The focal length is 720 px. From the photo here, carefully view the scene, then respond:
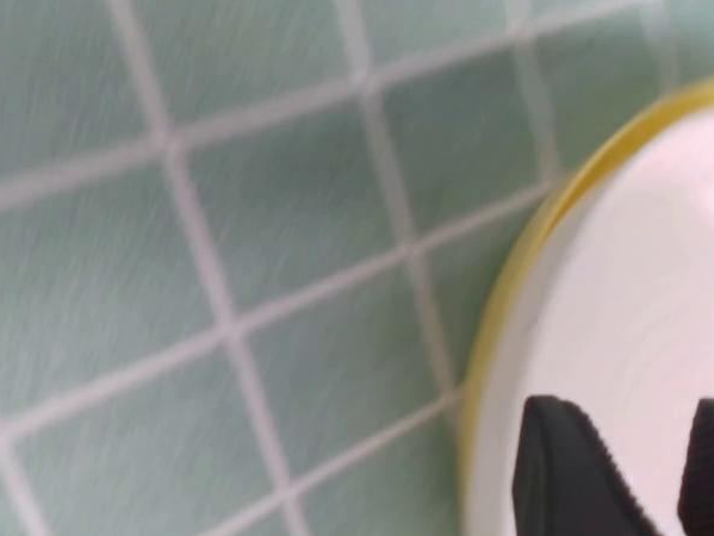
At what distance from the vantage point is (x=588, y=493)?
8.2 cm

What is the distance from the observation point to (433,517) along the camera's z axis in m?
0.199

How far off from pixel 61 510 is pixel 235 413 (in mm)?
43

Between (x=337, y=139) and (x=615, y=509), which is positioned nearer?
(x=615, y=509)

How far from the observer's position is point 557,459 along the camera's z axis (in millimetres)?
90

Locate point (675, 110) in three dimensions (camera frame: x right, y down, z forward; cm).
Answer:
(9.6, -4.7, 21.9)

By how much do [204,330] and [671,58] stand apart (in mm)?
168

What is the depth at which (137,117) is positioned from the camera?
0.165m

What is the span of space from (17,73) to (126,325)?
2.34 inches

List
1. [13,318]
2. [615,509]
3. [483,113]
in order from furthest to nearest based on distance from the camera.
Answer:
[483,113] > [13,318] > [615,509]

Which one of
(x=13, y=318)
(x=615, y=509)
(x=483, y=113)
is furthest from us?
(x=483, y=113)

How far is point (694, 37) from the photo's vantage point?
0.768 feet

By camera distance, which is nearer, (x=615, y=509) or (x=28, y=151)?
(x=615, y=509)

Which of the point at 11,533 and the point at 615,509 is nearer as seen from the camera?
the point at 615,509

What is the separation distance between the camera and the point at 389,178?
0.189 meters

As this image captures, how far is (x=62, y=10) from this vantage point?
161mm

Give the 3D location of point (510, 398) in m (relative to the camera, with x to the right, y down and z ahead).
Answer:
(0.041, 0.035, 0.194)

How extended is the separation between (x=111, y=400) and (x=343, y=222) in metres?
0.070

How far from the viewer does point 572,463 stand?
8.9 cm

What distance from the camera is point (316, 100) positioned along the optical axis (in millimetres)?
181

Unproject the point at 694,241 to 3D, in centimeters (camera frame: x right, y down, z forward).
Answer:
(10.7, -0.9, 23.1)

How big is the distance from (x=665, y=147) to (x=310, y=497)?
0.145m
